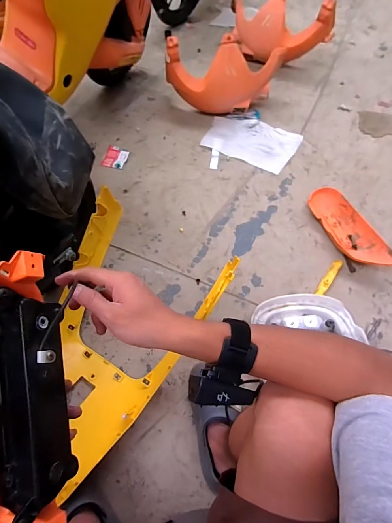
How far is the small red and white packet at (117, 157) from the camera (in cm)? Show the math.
Edge pixels: (105, 154), (126, 162)
True size: about 8.2 cm
Size in pixels = sqrt((126 - 105)^2 + (162 - 154)^2) = 22 px
Focal length: about 310 px
Distance = focal length * true size / size in pixels = 310 * 8.2 / 22 = 115.5 cm
